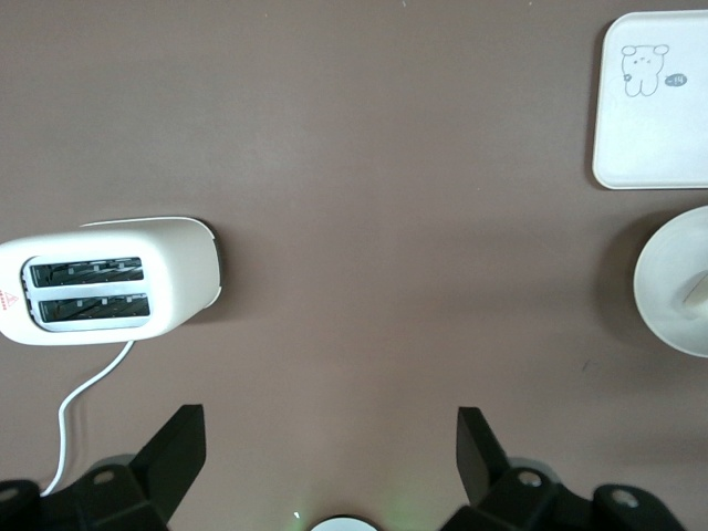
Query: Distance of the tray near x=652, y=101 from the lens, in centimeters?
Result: 56.9 centimeters
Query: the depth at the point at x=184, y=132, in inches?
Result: 23.5 inches
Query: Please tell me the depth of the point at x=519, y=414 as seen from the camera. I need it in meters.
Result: 0.667 meters
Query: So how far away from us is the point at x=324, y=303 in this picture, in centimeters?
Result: 64.0 centimeters
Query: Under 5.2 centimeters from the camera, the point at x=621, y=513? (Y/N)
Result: N
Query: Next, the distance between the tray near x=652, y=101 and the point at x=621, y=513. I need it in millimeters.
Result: 649 millimeters
